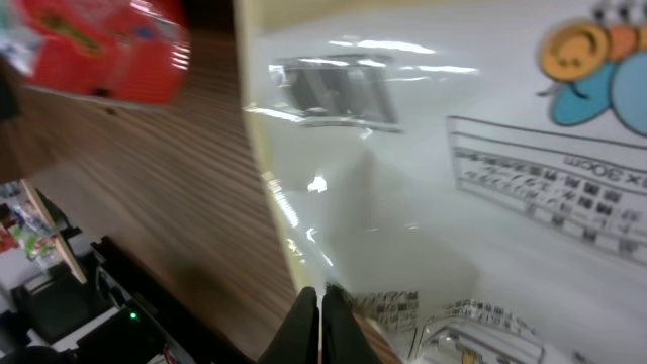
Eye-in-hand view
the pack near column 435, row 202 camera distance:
101 millimetres
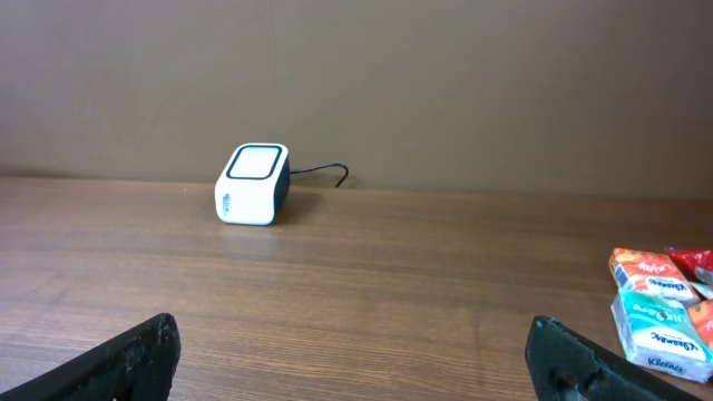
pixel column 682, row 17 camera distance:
476 millimetres
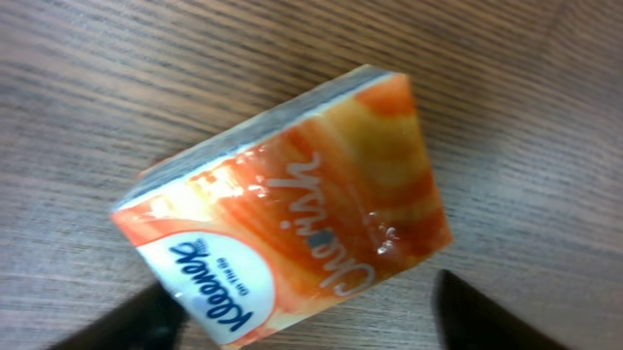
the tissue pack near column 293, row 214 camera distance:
72 millimetres
